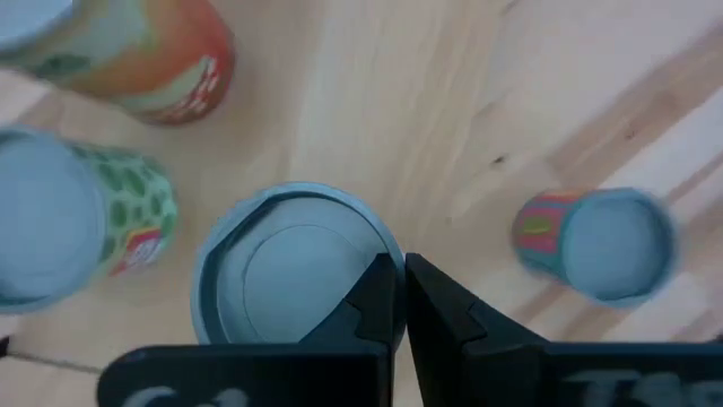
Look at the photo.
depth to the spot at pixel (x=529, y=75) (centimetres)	23.9
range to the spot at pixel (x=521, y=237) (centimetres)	23.5
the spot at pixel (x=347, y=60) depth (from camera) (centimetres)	18.8
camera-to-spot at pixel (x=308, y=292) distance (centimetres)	11.5
